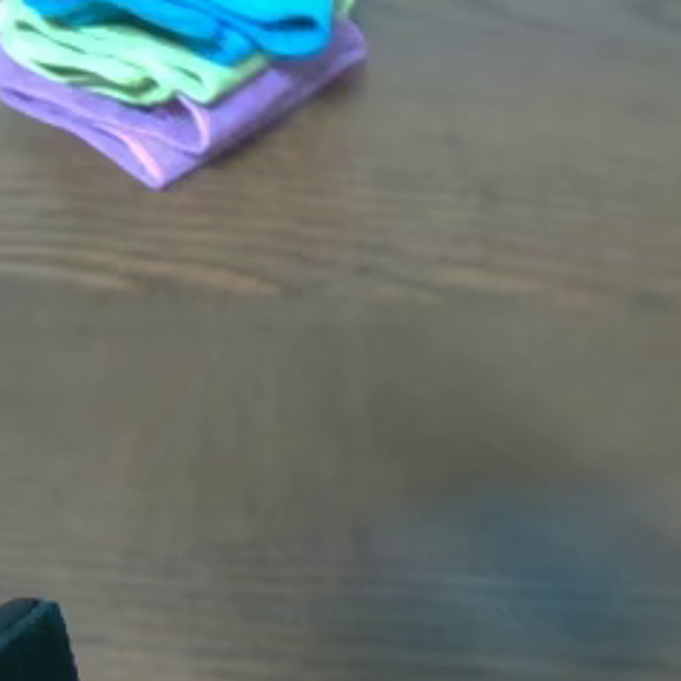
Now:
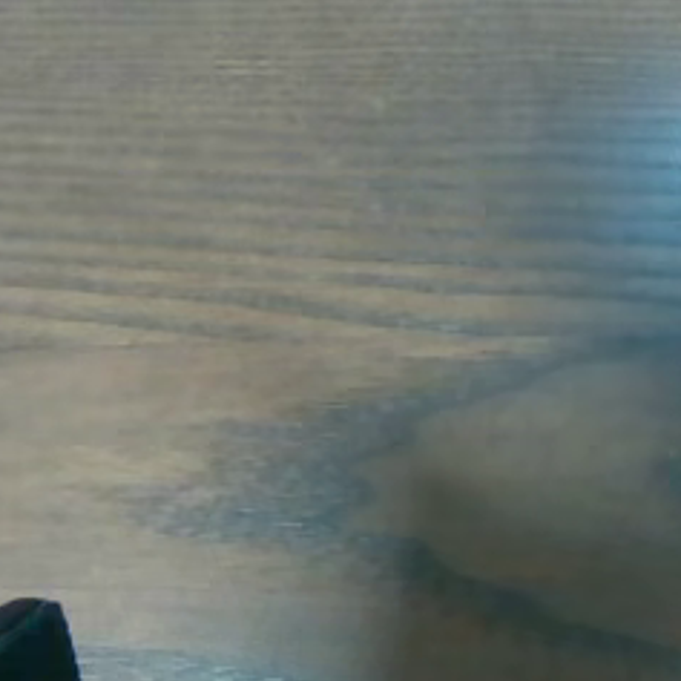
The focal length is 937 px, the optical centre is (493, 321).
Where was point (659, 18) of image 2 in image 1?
[442, 473]
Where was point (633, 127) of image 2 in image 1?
[420, 556]
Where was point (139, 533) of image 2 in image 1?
out of view
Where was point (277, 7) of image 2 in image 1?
[170, 451]
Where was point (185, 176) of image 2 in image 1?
[90, 585]
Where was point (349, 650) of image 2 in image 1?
out of view
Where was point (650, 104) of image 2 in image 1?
[432, 539]
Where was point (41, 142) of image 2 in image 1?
out of view
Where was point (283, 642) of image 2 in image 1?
out of view
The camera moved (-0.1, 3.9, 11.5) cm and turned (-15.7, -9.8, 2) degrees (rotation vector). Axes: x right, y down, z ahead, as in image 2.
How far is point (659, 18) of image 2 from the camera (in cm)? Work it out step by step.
Same point in image 1: (442, 473)
Lens distortion: small
With the camera's turn undone = (442, 473) rotated by (15.7, 9.8, -2) degrees = (604, 213)
Disparity in y = 213 - 18 = 195 px
Pixels from centre = 213 - 321 = -108 px
Depth = (focal length * move down - pixels from centre * move ahead) / disparity = (937 * 3.9 - (-108) * 11.5) / 195 = (3654.3 - (-1242)) / 195 = 4896.3 / 195 = 25.1 cm
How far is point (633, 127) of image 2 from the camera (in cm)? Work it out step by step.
Same point in image 1: (420, 556)
Lens distortion: small
With the camera's turn undone = (420, 556) rotated by (15.7, 9.8, -2) degrees = (585, 294)
Disparity in y = 294 - 127 = 167 px
Pixels from centre = 294 - 321 = -27 px
Depth = (focal length * move down - pixels from centre * move ahead) / disparity = (937 * 3.9 - (-27) * 11.5) / 167 = (3654.3 - (-310.5)) / 167 = 3964.8 / 167 = 23.7 cm
